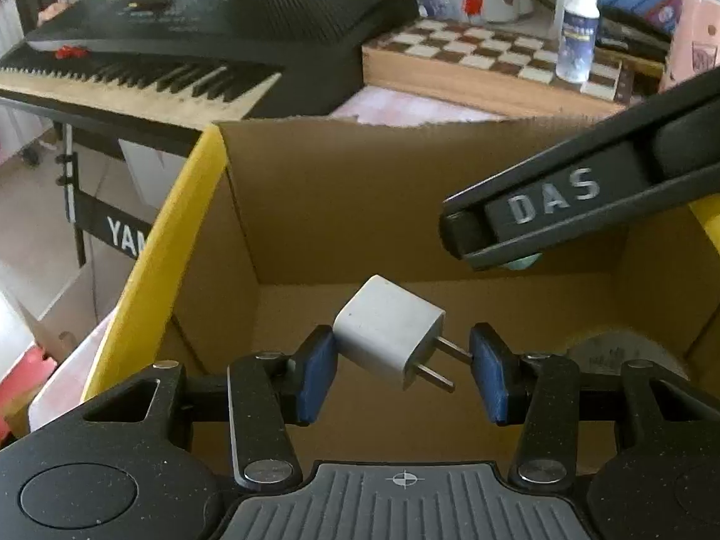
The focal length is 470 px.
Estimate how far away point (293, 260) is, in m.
0.264
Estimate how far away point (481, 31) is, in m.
0.516
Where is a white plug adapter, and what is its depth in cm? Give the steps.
Location: (389, 331)
Endpoints: (383, 376), (424, 300)
Apparent size = √((424 - 383)² + (376 - 300)²) = 86 px
Actual size ≈ 2.6 cm
Distance = focal length × actual size / apparent size = 470 × 2.6 / 86 = 14.2 cm
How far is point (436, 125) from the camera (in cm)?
21.3
